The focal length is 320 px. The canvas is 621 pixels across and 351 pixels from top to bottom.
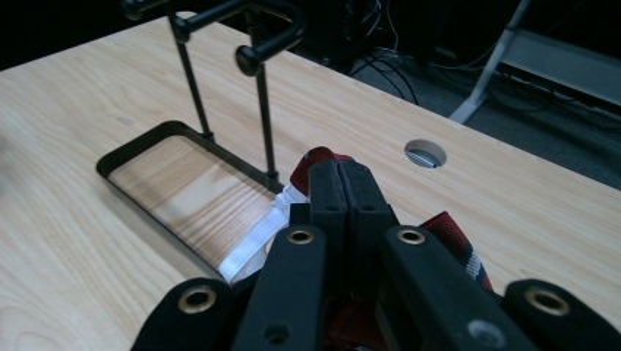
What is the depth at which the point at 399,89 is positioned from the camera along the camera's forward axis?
1.676 metres

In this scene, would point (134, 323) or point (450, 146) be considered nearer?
point (134, 323)

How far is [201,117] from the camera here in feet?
1.042

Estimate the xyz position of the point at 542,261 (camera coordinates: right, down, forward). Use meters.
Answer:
(0.214, 0.079, 0.290)

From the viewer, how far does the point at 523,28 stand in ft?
4.340

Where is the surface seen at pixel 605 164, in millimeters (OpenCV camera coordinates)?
(1289, -47, 1378)

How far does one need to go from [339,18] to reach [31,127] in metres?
1.397

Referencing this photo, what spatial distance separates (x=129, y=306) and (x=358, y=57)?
181.4 centimetres

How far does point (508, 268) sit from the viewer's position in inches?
11.15

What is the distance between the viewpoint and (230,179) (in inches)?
12.77

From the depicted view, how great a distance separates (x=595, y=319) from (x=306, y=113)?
1.270 ft

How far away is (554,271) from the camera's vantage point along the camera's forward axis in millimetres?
283

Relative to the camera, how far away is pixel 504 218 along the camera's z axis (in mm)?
320

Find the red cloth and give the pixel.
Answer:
[456,237]

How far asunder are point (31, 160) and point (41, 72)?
196 millimetres

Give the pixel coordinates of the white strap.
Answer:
(257,244)

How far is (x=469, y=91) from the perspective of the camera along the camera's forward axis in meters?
1.702

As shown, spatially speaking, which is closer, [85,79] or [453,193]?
[453,193]

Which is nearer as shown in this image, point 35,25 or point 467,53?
point 35,25
